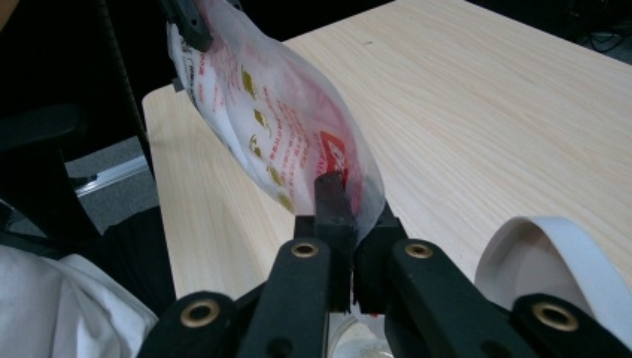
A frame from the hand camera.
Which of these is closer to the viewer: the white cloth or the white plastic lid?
The white plastic lid
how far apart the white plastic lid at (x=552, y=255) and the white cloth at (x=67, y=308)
About 38.9 cm
